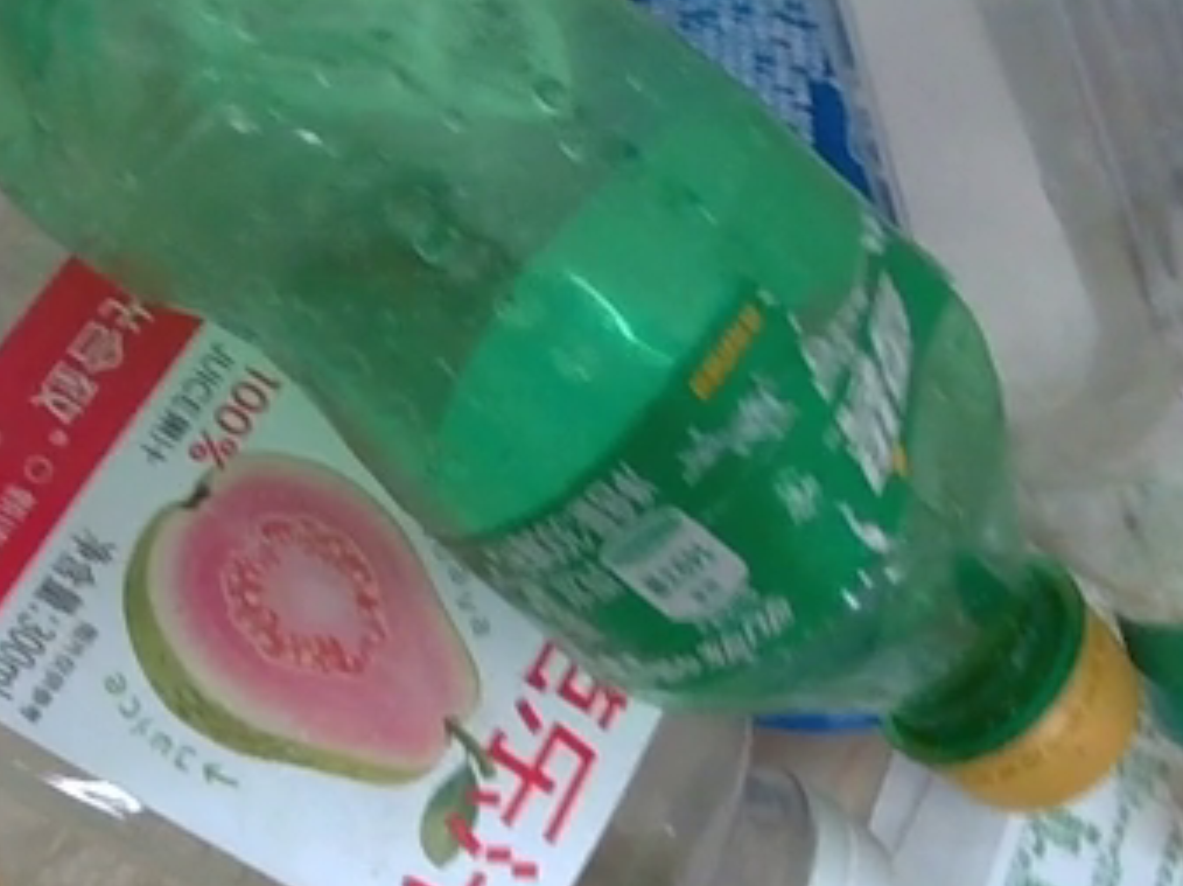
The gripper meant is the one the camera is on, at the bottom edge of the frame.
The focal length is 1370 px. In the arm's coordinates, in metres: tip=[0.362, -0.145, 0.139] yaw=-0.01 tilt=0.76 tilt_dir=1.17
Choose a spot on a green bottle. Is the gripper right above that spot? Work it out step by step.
Green bottle: pixel (523, 271)
Where the gripper would land: (407, 773)
Offset right in the image ≈ 0.000 m
Offset up in the image ≈ 0.048 m
Image right, in the arm's axes = (cos(yaw), sin(yaw)) = (cos(-0.01), sin(-0.01)) = (1.000, -0.010)
Image up, in the arm's axes = (-sin(yaw), cos(yaw)) = (0.010, 1.000)
Move = offset right * image right + offset up * image up = 0.000 * (1.000, -0.010) + 0.048 * (0.010, 1.000) = (0.000, 0.048) m
New position = tip + move = (0.362, -0.145) + (0.000, 0.048) = (0.362, -0.097) m
Length of the move = sqrt(0.000^2 + 0.048^2) = 0.048 m
Lined up (within 0.02 m)? 0.048 >= 0.02, so no
